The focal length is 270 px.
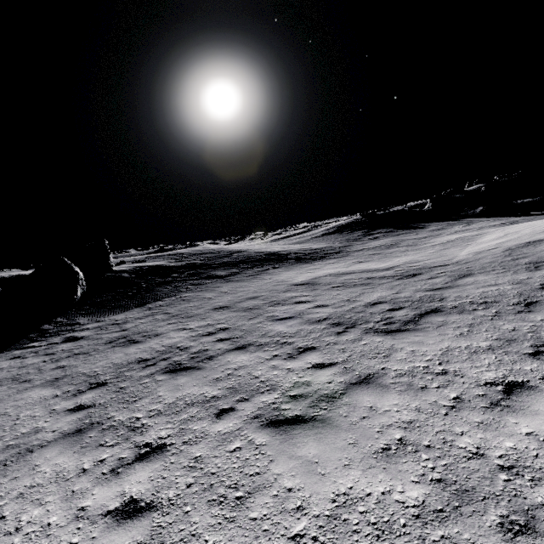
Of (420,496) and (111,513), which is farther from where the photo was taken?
(111,513)

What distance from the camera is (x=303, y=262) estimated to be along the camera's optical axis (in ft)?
72.8

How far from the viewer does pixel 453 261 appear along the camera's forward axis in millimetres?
13805

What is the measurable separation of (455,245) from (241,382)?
1769cm

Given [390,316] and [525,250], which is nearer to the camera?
[390,316]

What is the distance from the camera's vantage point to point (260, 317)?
10.9 m

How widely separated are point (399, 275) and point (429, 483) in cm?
1141

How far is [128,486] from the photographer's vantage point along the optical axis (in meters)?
3.83

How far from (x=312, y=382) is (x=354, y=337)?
2.45 metres

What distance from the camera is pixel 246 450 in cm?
405

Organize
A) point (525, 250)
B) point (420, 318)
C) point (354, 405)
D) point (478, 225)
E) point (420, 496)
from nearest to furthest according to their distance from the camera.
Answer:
point (420, 496), point (354, 405), point (420, 318), point (525, 250), point (478, 225)

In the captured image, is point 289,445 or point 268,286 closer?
point 289,445

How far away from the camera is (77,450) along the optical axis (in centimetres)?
493

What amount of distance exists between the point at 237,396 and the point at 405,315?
218 inches

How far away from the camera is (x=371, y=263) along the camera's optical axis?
17734 mm

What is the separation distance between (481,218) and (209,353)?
38429 mm

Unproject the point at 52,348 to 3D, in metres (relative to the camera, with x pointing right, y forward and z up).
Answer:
(-9.47, 11.73, -3.32)

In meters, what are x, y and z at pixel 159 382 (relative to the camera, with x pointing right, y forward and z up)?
(-2.89, 6.97, -2.84)

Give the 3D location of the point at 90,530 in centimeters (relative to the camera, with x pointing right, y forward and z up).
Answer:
(-218, 327, -311)

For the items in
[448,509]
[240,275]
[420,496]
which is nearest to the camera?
[448,509]

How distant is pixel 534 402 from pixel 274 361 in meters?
4.76

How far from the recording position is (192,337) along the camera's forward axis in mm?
9930

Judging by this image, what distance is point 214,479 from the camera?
12.0 ft
